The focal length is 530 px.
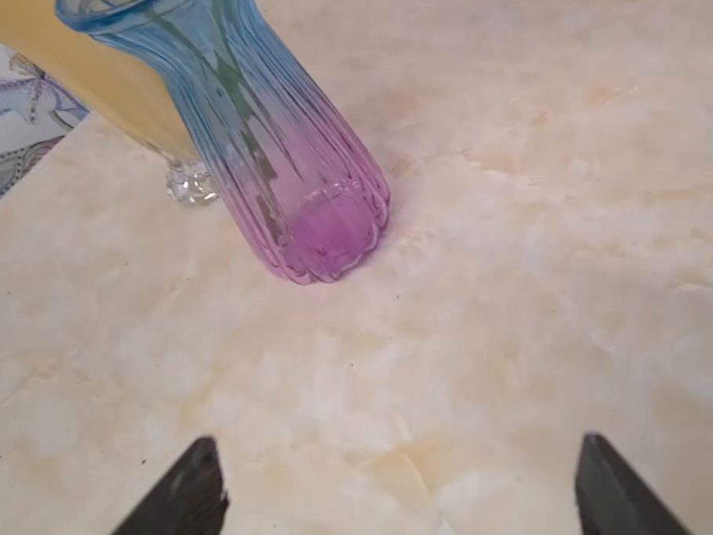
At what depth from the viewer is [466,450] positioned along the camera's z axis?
0.956 ft

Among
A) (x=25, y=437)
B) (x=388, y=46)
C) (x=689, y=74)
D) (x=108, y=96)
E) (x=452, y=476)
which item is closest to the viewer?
(x=452, y=476)

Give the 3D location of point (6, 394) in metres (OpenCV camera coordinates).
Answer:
(-0.274, 0.089, 0.459)

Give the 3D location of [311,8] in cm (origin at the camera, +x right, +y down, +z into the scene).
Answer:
(-5.4, -29.3, 60.3)

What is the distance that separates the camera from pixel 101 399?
416 mm

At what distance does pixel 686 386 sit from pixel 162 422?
320 mm

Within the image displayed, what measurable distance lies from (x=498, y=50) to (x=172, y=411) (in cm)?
37.1

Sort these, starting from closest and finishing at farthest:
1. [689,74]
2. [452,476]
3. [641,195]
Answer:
[452,476] → [641,195] → [689,74]

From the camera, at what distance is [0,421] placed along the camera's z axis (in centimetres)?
44.6

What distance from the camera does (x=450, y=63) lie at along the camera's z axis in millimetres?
455

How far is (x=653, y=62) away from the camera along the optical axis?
14.29 inches

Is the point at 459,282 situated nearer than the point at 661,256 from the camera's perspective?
No

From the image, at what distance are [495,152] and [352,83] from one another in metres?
0.18

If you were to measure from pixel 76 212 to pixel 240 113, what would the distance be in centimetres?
35.9

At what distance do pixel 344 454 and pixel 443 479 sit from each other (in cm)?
6.0

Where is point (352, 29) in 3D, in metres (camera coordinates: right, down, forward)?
(-0.004, -0.245, 0.547)

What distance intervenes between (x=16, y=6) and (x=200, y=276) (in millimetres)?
214

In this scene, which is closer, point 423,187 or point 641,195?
point 641,195

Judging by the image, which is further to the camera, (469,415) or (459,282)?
(459,282)

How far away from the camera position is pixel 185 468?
3.83 inches

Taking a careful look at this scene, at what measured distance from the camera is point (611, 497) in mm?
91

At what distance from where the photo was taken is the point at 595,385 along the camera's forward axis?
0.28m

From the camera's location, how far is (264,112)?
0.29m
